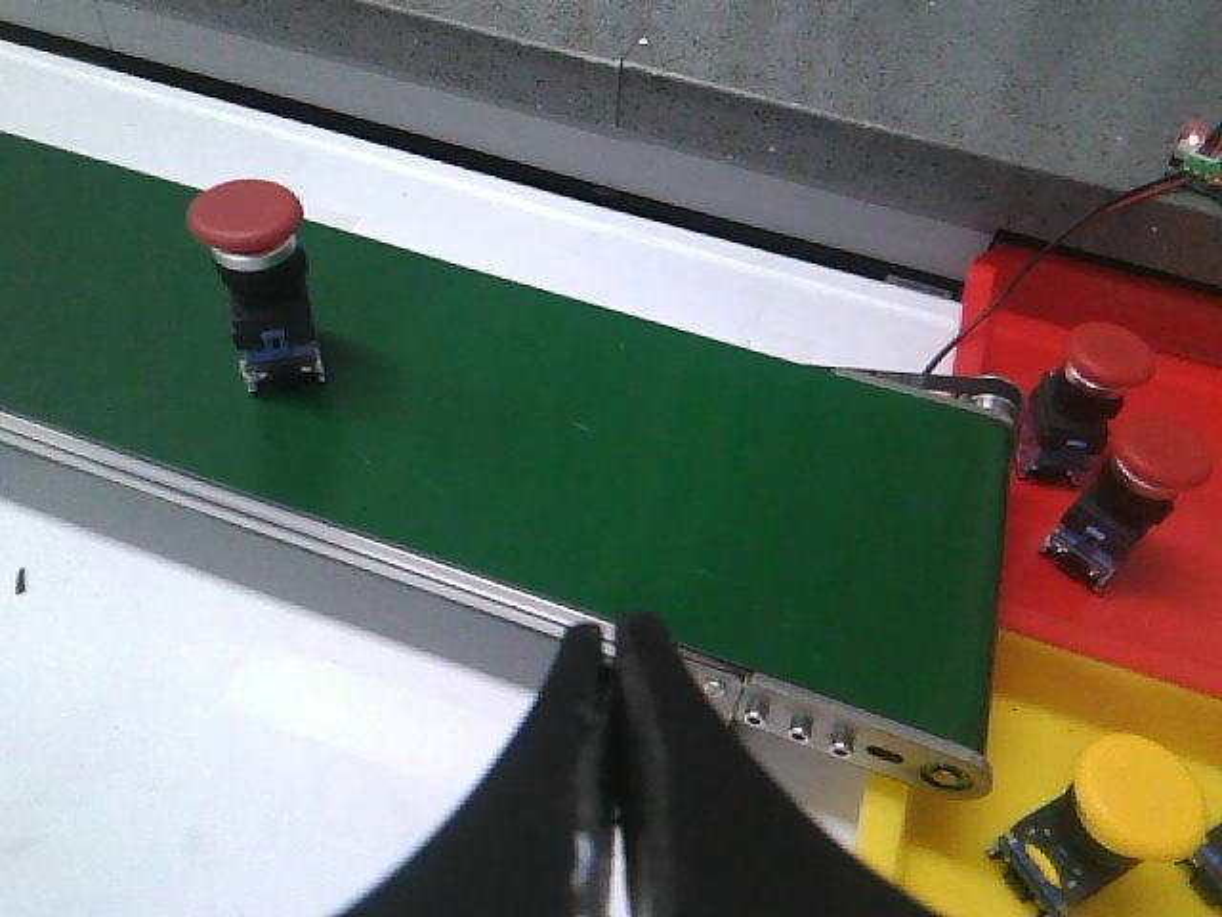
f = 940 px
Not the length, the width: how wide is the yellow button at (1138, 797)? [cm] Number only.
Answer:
3.6
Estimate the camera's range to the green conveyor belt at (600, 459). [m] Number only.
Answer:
0.361
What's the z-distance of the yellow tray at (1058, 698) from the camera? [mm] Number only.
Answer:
374
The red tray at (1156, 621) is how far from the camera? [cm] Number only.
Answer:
40.6
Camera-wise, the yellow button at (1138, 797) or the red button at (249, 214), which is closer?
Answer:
yellow button
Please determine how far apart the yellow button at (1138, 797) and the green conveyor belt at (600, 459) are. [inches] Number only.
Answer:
8.0
